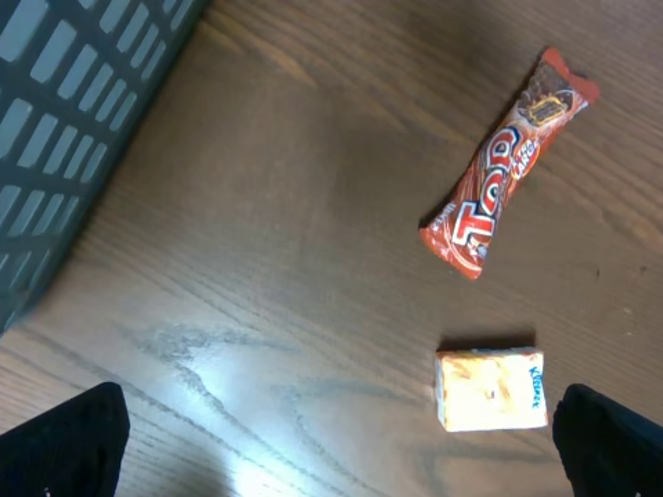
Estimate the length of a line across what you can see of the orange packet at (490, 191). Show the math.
Physical span: about 17.0 cm
Endpoints: (444, 259), (573, 74)
Apparent span = sqrt((573 - 444)^2 + (259 - 74)^2) = 226 px
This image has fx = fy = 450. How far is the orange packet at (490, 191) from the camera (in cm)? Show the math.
Distance = focal length * physical span / apparent span = 450 * 17.0 / 226 = 33.8 cm
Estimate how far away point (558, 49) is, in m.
0.345
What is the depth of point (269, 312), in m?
0.327
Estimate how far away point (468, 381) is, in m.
0.308
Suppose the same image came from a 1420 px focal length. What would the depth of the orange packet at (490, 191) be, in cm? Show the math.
Distance = focal length * physical span / apparent span = 1420 * 17.0 / 226 = 106.8 cm
